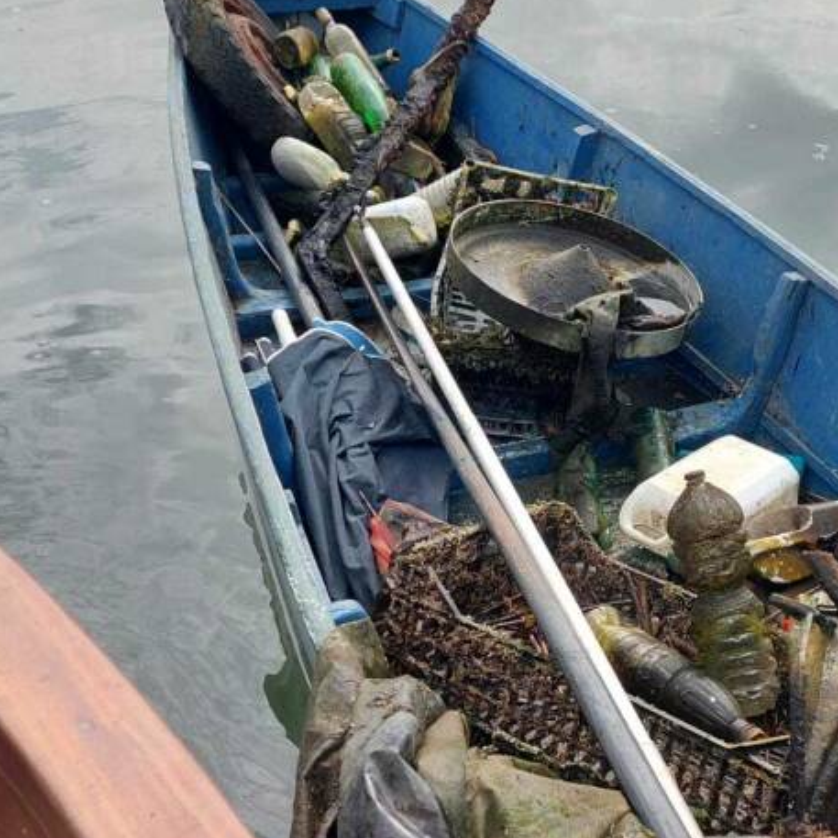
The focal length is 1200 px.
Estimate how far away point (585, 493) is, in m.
4.363
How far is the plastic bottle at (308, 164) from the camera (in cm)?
567.8
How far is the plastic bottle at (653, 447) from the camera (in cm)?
445.9
